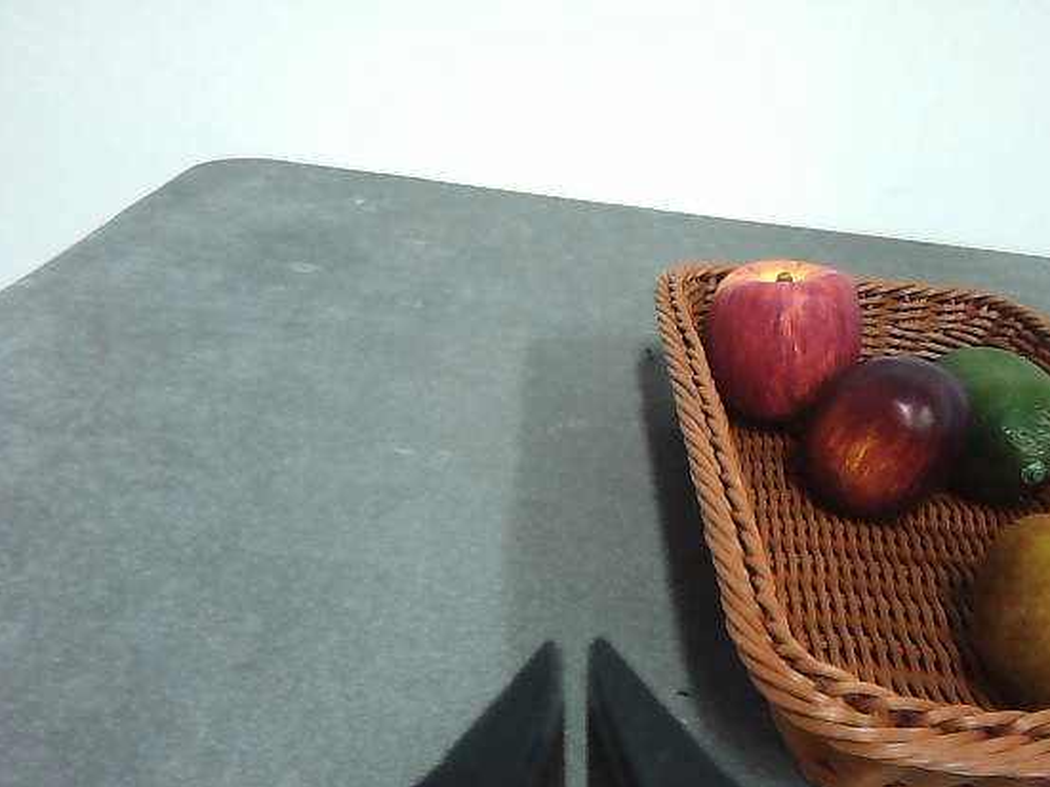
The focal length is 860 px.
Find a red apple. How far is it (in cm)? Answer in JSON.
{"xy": [786, 336], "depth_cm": 36.5}
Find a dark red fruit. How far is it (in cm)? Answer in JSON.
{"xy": [881, 435], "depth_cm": 32.2}
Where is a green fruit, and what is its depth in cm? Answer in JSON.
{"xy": [1005, 420], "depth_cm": 34.4}
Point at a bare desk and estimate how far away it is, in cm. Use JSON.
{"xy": [258, 498], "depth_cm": 33.0}
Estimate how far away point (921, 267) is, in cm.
66.6
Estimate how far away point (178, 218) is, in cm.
56.4
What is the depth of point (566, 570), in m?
0.32
